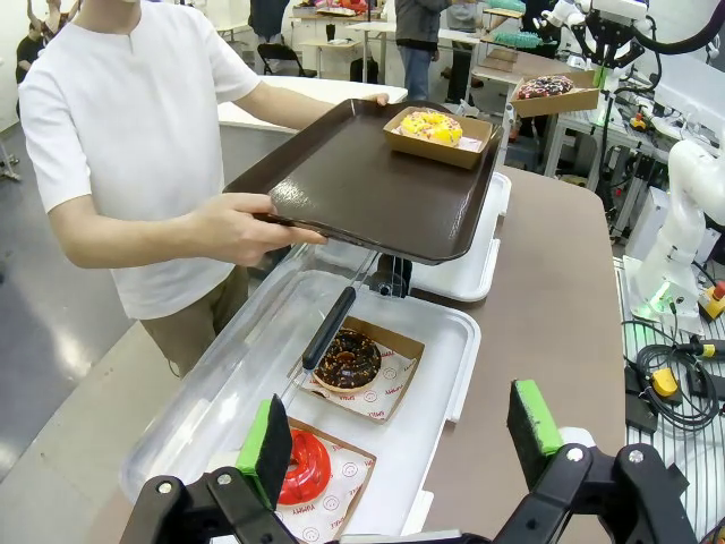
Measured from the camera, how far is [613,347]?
0.585m

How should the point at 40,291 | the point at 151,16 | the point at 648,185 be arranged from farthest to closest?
1. the point at 648,185
2. the point at 40,291
3. the point at 151,16

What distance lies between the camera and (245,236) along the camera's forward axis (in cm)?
42.5

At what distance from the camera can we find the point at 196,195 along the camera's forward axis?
639mm

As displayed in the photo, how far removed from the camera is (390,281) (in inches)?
23.37

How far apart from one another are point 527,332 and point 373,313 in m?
0.245

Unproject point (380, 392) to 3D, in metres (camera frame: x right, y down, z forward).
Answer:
(0.023, 0.147, 0.513)

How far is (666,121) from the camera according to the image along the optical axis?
6.267 ft

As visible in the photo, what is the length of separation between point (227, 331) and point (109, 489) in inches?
40.31

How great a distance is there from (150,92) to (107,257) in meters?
0.253

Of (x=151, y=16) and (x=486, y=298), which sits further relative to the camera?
(x=486, y=298)

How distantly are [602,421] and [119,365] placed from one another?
5.307ft

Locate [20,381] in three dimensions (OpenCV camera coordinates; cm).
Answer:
(-149.5, 45.2, 130.9)

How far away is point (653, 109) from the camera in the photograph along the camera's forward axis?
2.017m

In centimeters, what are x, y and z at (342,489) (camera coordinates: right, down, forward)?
(-2.2, 23.4, 41.5)

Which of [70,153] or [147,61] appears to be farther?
[147,61]

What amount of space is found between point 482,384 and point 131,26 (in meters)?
0.713

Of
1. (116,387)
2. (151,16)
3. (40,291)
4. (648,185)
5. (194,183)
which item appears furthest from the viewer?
(648,185)

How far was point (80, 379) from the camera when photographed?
1.366m

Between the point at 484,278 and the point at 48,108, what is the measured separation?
2.308 ft

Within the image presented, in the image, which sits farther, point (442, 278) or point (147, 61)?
point (442, 278)

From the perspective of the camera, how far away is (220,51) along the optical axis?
630mm

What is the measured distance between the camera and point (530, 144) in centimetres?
282.4
